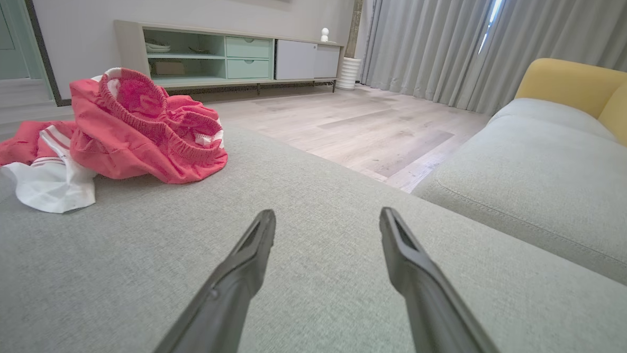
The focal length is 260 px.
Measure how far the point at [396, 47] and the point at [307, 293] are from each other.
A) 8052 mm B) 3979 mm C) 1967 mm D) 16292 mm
B)

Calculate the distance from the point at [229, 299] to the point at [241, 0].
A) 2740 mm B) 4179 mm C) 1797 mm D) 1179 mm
A)

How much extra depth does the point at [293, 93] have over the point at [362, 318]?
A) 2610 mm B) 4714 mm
A)

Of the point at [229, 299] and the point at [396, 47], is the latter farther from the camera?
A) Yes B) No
A)

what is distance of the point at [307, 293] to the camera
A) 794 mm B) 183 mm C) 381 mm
B)

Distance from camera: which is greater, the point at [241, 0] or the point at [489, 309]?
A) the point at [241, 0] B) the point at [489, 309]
A)

